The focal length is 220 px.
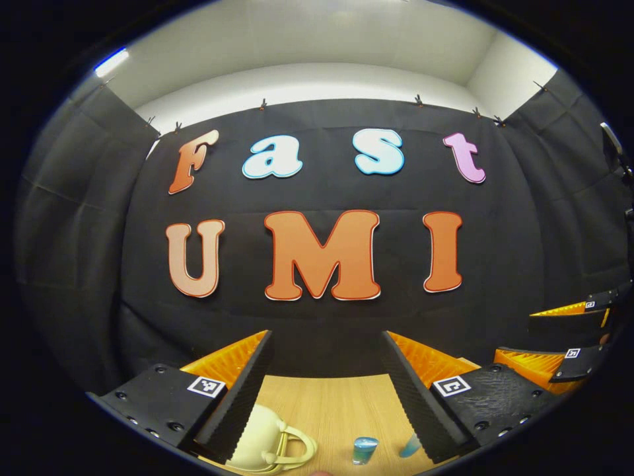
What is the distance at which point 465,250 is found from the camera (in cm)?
63.5

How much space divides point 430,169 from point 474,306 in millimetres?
626

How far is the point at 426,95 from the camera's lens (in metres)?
0.78

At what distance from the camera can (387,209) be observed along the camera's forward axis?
0.69 metres

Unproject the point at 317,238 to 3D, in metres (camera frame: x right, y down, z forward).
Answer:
(0.003, 0.001, 0.683)

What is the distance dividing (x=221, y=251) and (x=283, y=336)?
1.341ft

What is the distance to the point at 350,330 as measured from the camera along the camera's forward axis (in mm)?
663

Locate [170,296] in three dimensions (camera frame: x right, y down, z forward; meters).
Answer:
(-0.618, 0.271, 0.701)

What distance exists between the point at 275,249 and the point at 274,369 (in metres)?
0.54

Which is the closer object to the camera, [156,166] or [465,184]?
[465,184]

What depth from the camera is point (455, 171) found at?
68.7 centimetres

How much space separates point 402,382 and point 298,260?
2.012ft

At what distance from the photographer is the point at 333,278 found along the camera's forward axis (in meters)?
0.67

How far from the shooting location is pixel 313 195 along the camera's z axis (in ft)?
2.31

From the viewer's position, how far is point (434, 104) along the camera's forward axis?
30.30 inches

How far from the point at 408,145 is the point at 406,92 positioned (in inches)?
18.74

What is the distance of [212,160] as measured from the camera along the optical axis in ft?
2.56

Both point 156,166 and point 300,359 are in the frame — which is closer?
point 300,359

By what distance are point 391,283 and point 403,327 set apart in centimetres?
19.3

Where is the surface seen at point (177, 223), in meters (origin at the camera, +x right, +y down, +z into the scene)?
(-0.588, -0.074, 0.749)
